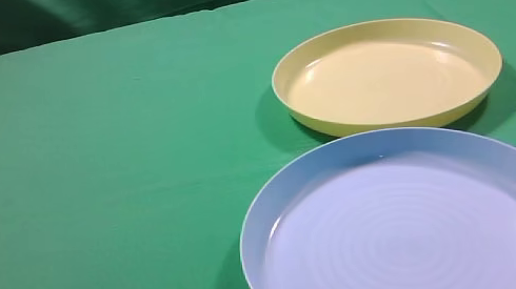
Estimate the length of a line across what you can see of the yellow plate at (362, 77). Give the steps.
Physical size ≈ 19.4 cm
Edges: (273, 87), (501, 63)
Size in the image = √((501 − 273)² + (87 − 63)²) = 229 px
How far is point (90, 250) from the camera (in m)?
0.364
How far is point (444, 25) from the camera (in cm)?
50.5
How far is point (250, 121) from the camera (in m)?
0.466
